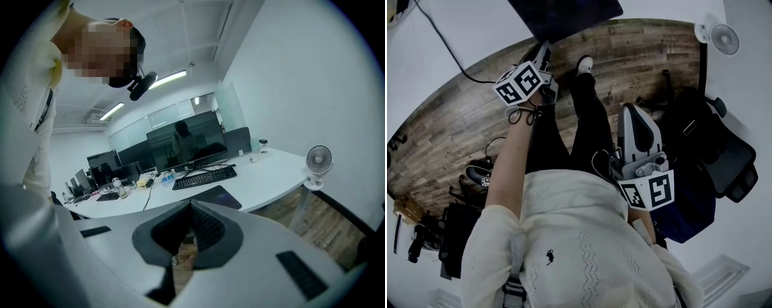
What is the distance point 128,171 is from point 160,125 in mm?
2510

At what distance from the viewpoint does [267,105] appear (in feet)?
3.796

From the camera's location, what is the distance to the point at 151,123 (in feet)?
9.957

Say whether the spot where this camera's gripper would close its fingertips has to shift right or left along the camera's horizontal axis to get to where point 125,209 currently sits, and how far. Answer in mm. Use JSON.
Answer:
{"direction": "left", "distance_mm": 445}

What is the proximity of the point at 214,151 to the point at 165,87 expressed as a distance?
10.859 ft

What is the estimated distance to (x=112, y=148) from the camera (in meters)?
3.278

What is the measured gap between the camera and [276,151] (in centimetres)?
59.9

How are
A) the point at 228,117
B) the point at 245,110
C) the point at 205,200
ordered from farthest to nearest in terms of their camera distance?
1. the point at 228,117
2. the point at 245,110
3. the point at 205,200

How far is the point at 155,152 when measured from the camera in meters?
0.741

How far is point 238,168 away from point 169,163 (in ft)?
1.750

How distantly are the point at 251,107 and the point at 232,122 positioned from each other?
77.0cm

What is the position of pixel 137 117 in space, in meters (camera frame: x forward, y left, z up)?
(2.969, 2.059, 1.462)

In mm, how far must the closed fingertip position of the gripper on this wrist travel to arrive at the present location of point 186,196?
425

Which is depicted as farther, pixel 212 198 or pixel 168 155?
pixel 168 155

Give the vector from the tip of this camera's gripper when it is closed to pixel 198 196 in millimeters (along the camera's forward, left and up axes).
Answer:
(353, -42, -163)

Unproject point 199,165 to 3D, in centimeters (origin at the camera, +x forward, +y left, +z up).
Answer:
(83.3, -7.1, -8.1)

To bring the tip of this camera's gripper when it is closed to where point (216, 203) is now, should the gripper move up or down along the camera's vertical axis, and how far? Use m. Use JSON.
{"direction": "down", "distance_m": 0.158}

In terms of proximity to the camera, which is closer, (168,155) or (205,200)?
(205,200)

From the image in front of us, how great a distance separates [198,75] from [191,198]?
3.702m

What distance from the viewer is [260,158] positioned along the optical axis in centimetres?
60.5

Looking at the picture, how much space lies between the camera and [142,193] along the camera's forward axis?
67.9 centimetres

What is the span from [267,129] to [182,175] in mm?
1708

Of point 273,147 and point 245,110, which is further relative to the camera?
point 245,110

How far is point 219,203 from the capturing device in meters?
0.370

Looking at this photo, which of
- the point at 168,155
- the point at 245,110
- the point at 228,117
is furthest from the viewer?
the point at 228,117

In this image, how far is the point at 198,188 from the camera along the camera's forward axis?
53.9cm

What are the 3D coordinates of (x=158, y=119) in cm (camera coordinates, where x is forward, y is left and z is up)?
(299.9, 117.9, 131.8)
